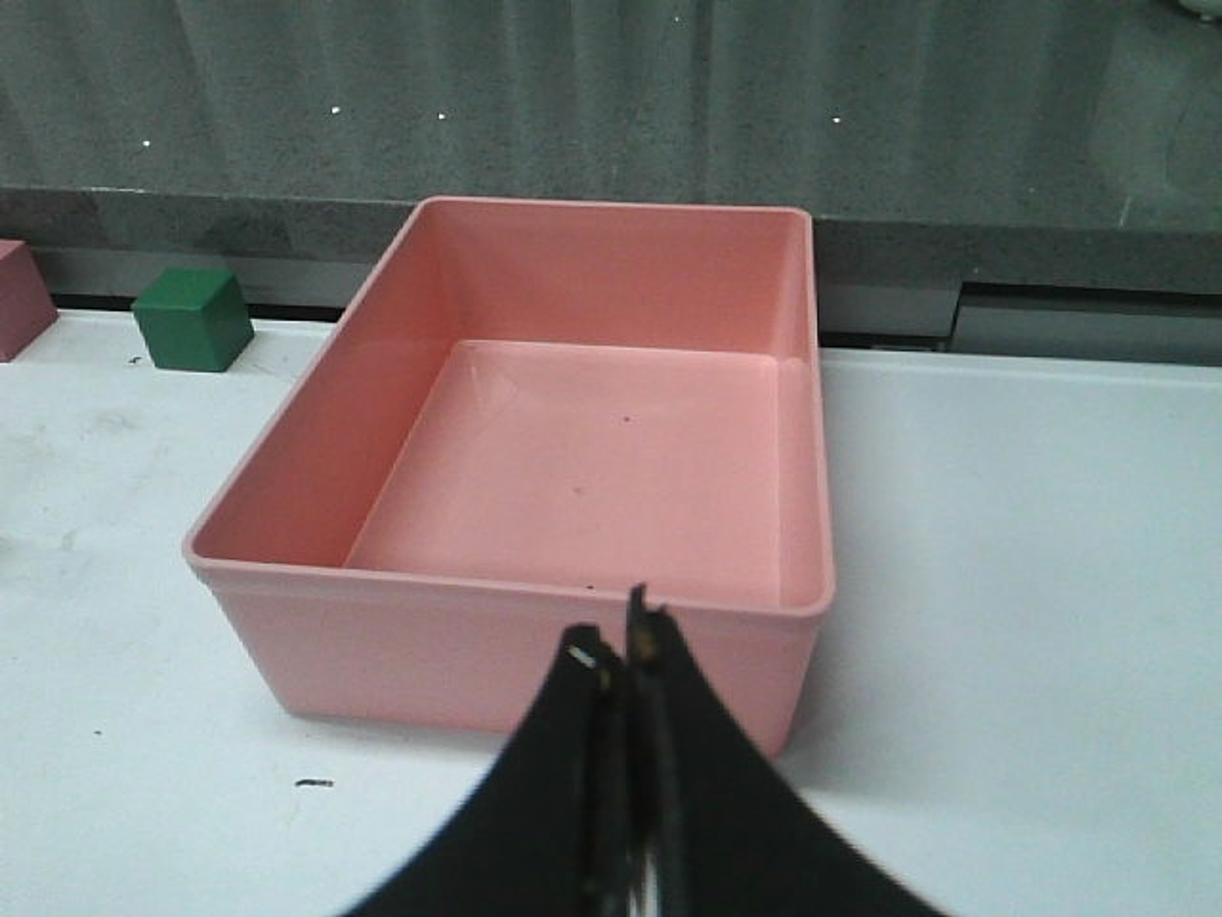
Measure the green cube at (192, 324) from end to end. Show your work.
Real size ≈ 6.5 cm
Edge pixels: (192, 270), (192, 369)
Size in pixels = 369 - 270 = 99 px
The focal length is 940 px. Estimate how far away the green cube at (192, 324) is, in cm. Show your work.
Distance from the camera = focal length * real size / size in pixels = 940 * 6.5 / 99 = 61.7 cm
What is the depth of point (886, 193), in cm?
59.0
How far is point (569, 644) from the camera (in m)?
0.107
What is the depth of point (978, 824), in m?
0.367
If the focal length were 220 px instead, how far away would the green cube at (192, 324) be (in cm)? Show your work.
Distance from the camera = focal length * real size / size in pixels = 220 * 6.5 / 99 = 14.4 cm
